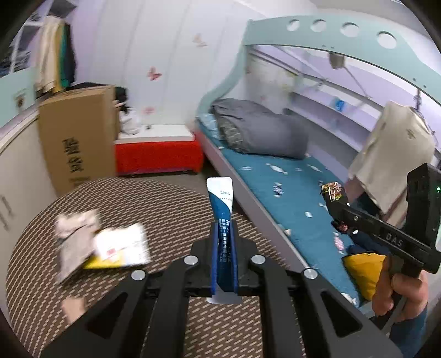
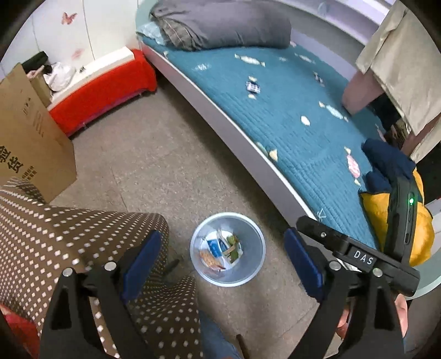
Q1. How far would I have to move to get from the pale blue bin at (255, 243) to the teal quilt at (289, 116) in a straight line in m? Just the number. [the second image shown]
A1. 0.481

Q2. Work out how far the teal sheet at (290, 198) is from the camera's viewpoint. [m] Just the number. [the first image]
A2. 0.963

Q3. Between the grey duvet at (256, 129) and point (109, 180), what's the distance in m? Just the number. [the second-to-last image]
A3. 1.122

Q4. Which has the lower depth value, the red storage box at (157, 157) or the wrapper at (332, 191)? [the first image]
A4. wrapper

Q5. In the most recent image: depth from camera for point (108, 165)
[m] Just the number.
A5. 0.849

